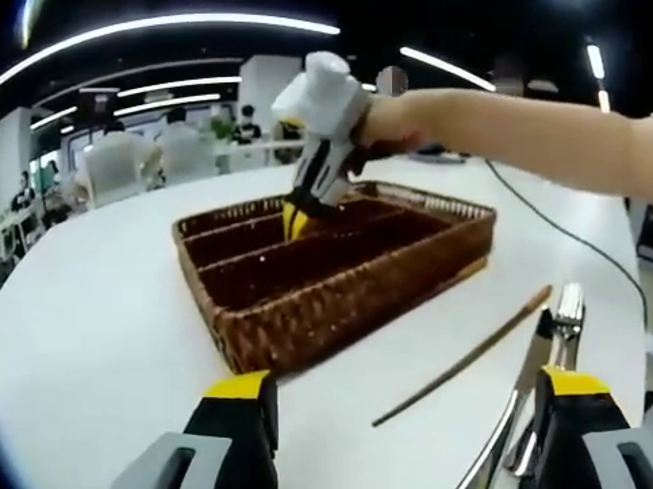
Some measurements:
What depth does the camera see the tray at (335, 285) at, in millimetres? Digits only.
181
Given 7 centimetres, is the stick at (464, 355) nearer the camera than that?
No
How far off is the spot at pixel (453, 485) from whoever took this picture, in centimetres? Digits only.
8.7
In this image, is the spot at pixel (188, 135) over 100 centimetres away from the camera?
Yes
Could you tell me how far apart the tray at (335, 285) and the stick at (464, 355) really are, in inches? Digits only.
3.9
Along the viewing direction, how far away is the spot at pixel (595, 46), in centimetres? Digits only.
179.1
